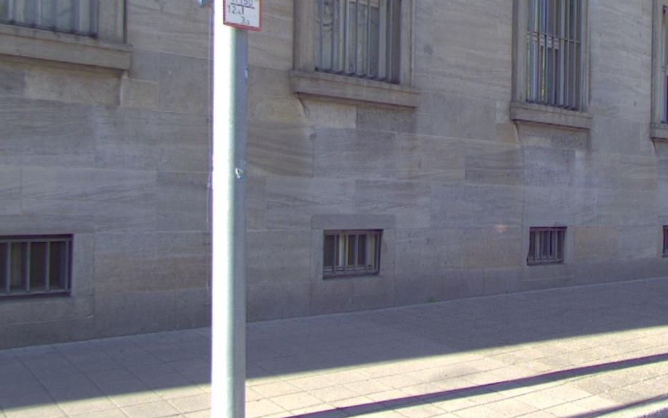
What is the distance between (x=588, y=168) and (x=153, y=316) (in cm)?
663

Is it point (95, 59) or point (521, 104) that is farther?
point (521, 104)

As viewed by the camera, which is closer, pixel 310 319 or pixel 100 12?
pixel 100 12

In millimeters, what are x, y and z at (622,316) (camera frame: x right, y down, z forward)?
(3285, 1178, 7804)

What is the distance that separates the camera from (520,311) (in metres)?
8.07

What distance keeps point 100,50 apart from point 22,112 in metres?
0.83

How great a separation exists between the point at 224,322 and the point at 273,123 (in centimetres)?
202

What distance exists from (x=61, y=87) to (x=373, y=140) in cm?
329

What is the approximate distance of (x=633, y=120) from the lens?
11014 millimetres

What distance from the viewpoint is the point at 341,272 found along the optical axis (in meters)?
8.35

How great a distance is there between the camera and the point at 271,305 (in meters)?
7.68

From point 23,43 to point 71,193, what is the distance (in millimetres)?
1253

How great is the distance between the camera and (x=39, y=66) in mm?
6497

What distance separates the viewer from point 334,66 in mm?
8047

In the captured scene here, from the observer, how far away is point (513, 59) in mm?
9538

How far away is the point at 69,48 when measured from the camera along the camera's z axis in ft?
21.5

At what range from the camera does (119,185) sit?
687 cm

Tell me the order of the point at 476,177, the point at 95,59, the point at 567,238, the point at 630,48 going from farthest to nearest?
the point at 630,48 → the point at 567,238 → the point at 476,177 → the point at 95,59

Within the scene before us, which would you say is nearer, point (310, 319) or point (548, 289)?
point (310, 319)

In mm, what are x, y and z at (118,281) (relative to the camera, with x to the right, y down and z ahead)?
(-1916, 631, 6877)

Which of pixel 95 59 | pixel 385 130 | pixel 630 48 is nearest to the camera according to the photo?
pixel 95 59

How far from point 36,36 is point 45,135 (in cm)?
79

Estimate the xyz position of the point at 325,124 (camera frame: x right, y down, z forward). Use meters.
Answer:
(-0.07, -0.90, 7.98)
